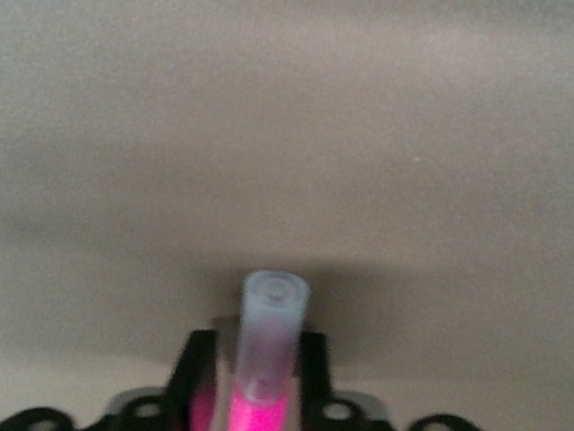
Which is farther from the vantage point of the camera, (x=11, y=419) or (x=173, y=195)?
(x=173, y=195)

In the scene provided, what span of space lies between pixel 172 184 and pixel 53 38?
4.1 cm

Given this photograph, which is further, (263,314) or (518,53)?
(263,314)

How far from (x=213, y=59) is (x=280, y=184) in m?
0.032

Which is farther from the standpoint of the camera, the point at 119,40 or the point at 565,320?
the point at 565,320

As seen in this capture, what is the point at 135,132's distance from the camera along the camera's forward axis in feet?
0.434

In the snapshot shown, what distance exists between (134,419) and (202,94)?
0.222ft

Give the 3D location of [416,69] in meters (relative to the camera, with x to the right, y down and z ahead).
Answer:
(0.027, -0.030, 0.118)

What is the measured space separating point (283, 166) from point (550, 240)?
6.4 cm

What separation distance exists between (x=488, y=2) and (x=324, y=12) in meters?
0.032

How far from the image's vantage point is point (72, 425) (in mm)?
119

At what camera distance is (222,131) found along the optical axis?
0.130 meters

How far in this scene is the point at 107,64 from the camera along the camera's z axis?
12.4 centimetres

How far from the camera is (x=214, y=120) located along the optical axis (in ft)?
0.423

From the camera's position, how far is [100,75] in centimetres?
12.6

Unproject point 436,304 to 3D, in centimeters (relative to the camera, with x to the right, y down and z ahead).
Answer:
(3.8, 2.2, 15.0)

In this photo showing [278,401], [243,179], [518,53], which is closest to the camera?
[518,53]

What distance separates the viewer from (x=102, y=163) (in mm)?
138

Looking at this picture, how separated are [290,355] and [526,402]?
0.068 meters

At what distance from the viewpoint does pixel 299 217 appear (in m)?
0.140

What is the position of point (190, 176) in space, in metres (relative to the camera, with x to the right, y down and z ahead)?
(-0.022, -0.009, 0.137)

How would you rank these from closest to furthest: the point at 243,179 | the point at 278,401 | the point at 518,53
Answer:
the point at 518,53, the point at 243,179, the point at 278,401

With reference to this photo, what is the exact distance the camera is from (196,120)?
129mm
